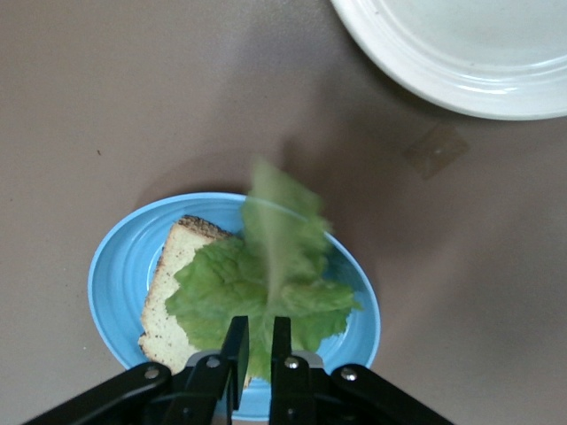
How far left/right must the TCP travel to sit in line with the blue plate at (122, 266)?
Left 3.8 inches
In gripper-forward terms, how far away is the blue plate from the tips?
Around 2.6 inches
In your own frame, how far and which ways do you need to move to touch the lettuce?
Left 0.1 inches, then up 0.8 inches, then forward 1.4 inches
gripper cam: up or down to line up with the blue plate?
Up
